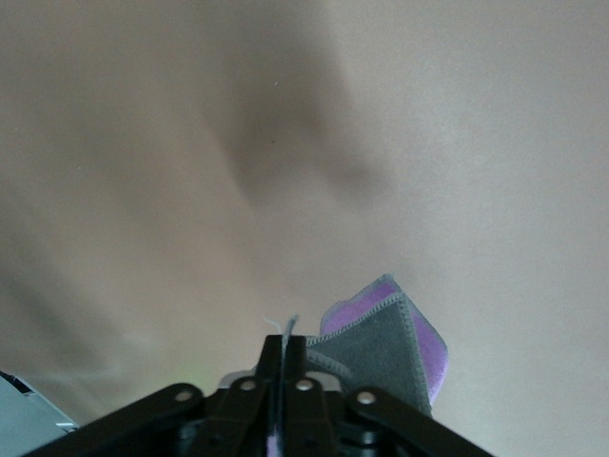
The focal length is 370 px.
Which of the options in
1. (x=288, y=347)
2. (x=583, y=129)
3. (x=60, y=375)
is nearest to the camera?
(x=288, y=347)

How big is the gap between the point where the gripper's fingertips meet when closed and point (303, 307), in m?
0.31

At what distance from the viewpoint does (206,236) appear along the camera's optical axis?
42.7cm

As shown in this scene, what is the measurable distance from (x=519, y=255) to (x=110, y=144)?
438mm

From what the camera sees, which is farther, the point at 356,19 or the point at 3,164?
the point at 3,164

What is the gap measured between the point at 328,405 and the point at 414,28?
280 millimetres

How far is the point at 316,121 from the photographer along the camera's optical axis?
1.092 ft

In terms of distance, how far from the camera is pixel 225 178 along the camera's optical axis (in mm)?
380

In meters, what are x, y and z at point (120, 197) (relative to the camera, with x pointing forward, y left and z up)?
(0.411, 0.210, 0.039)

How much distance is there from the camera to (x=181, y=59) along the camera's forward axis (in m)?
0.32

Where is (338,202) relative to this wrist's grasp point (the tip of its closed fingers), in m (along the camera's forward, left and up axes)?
(0.214, -0.042, 0.093)

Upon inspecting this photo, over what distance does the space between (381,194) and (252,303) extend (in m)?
0.23

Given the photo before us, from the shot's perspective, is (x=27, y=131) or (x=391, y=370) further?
(x=27, y=131)

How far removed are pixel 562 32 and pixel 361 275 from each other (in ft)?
0.93

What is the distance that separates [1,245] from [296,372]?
0.53m

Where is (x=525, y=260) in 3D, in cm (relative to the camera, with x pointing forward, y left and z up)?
(38.8, -23.1, -2.9)

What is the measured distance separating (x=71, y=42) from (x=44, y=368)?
0.59m

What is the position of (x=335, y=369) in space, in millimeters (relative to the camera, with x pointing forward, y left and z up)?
(160, -12, -60)

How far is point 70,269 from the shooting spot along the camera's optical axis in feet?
1.61

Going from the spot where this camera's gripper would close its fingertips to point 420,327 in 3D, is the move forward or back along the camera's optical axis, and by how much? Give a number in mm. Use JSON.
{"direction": "forward", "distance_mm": 20}

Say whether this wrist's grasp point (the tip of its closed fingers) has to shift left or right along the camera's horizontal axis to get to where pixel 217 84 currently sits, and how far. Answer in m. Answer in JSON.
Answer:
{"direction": "left", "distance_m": 0.069}

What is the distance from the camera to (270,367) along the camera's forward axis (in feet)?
0.44

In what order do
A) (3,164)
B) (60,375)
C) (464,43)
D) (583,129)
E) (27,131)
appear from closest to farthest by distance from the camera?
(464,43)
(583,129)
(27,131)
(3,164)
(60,375)

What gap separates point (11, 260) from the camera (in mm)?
497

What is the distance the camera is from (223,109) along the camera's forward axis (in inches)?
13.29

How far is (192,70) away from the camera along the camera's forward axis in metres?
0.32

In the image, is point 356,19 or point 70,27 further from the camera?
point 70,27
